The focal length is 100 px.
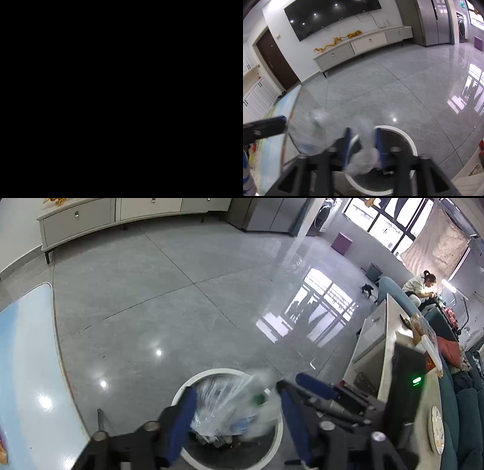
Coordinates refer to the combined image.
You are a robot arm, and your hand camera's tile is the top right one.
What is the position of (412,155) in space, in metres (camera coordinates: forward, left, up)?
(0.062, -0.040, -0.046)

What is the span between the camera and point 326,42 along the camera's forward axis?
1.480 meters

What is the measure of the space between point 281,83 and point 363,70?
2.589 metres

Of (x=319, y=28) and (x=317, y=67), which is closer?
(x=319, y=28)

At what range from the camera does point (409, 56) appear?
122.7 centimetres

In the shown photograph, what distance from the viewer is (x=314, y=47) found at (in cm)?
148.1

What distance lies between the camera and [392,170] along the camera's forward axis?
0.192ft

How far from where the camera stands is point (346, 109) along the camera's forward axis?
865 millimetres

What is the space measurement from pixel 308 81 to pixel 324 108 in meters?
1.224

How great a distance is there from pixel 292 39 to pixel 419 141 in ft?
7.322

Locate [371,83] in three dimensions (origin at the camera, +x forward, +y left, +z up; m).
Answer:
(1.020, -0.083, 0.151)

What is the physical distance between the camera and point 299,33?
116.4 cm

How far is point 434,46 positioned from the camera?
4.249 feet

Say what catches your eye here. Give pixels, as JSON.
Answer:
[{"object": "blurred clear plastic bag", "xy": [366, 163]}]

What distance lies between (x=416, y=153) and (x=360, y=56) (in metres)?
1.773

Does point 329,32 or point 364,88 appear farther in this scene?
point 329,32

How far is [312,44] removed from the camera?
4.684 ft

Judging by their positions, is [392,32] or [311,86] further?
[311,86]
